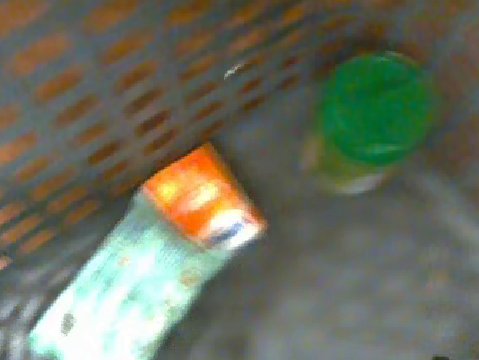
Sweeping across the image from its left edge, which of the green packet at (106, 323) or the green jar would the gripper draw level with first? Answer: the green packet
Listing them left to right as the camera sees them, which should I name first, the green jar or the green packet at (106, 323)? Answer: the green packet
